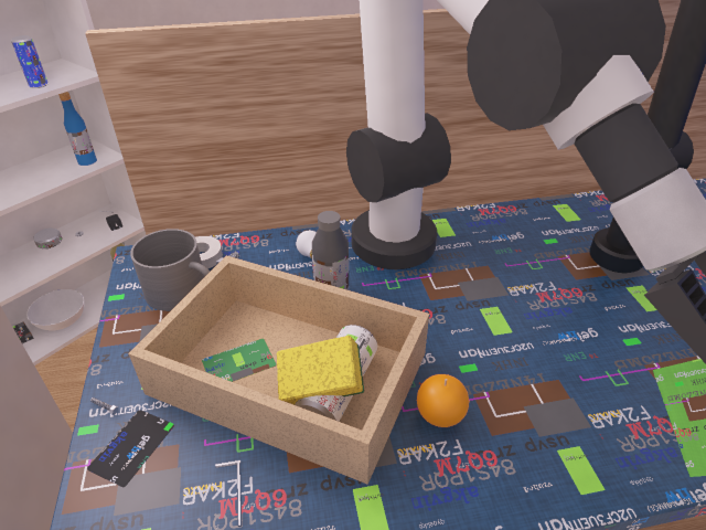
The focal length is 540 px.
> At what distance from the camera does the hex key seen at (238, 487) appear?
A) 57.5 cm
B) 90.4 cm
A
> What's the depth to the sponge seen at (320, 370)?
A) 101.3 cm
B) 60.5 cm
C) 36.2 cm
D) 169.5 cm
B
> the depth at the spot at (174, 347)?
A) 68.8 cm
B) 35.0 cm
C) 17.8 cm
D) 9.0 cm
A
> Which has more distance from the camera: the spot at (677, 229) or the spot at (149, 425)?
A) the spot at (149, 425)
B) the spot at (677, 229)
A
